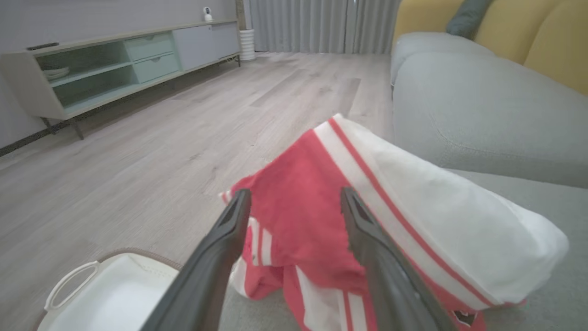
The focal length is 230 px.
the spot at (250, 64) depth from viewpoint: 288 centimeters
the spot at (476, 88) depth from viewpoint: 66 centimeters
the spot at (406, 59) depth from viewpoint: 126 centimeters
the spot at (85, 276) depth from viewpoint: 48 centimeters
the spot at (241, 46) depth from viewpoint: 288 centimeters
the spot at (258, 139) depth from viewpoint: 123 centimeters
